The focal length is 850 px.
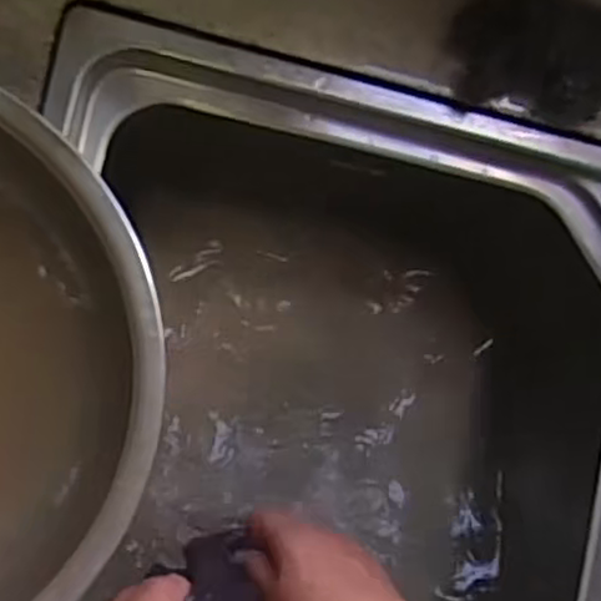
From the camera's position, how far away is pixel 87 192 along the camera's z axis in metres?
0.394

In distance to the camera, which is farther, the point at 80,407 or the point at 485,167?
the point at 485,167

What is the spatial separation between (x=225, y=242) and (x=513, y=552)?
1.163 ft

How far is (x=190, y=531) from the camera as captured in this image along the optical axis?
0.528m

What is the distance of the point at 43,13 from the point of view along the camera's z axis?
477mm

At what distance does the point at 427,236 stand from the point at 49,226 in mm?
302

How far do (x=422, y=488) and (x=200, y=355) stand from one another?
7.57 inches

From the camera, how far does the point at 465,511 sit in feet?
2.061

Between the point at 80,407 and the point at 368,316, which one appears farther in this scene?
the point at 368,316

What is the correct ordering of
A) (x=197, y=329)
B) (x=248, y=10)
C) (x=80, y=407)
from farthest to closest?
1. (x=197, y=329)
2. (x=248, y=10)
3. (x=80, y=407)

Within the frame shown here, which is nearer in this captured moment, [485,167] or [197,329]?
[485,167]

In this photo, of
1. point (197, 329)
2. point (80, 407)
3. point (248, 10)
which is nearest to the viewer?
point (80, 407)

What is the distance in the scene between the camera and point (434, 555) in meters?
0.610

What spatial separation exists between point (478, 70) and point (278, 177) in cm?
16.5

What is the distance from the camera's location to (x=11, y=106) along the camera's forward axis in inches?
15.64

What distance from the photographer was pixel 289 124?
51.5cm

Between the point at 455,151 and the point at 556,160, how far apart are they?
6.1cm

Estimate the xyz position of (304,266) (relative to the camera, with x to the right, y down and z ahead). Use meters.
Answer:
(0.003, -0.025, 0.628)

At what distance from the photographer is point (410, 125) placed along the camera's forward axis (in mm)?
526

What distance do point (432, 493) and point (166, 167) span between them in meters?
0.306

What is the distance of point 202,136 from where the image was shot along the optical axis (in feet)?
1.934

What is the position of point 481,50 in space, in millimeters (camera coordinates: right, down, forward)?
(105, -145, 508)

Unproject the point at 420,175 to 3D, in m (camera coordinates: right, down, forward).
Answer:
(0.087, -0.090, 0.624)
